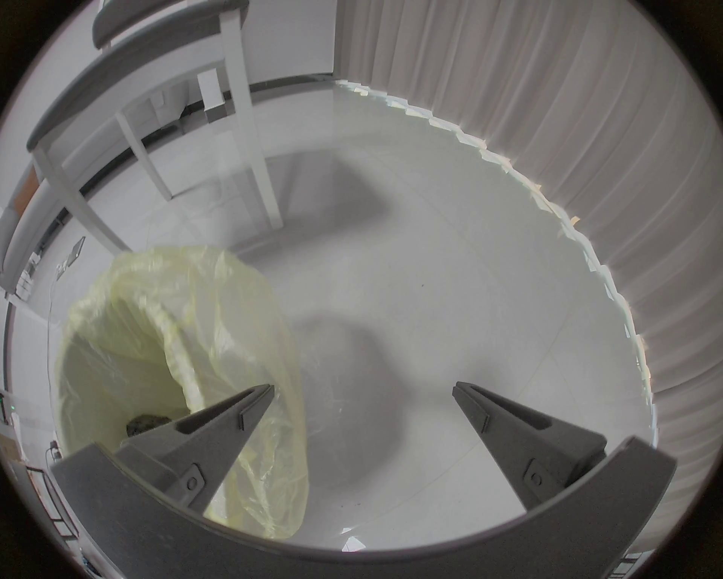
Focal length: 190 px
(1) Give me the range from the camera to the surface at column 360, row 288. Measure in centimetres. Tell me briefly.
Solution: 37.8 centimeters or so.
(2) Determine whether the surface at column 419, row 295 is located at a distance greater than 26 centimeters from the camera. (yes/no)
Solution: Yes.
(3) Which is nearer in depth, the surface at column 346, row 369 or the surface at column 505, row 313? Tell me briefly.
Solution: The surface at column 346, row 369 is closer.
(4) Could you estimate how far the surface at column 279, row 272 is from the camera in centimetres? Tell me briefly.
Solution: Roughly 37.8 centimeters.
(5) I'm trying to tell which is farther from the camera, the surface at column 515, row 289 or the surface at column 474, row 363. Tell me briefly.
Solution: That's the surface at column 515, row 289.
(6) Measure the surface at column 419, row 295 to the surface at column 515, row 289, straight line. Measure in centimetres. Tell me briefly.
Solution: Roughly 27.4 centimeters in a straight line.
(7) What's the distance between the surface at column 360, row 288 and the surface at column 346, row 369 in centimetres? Tell me briefly.
Solution: The distance is about 15.3 centimeters.
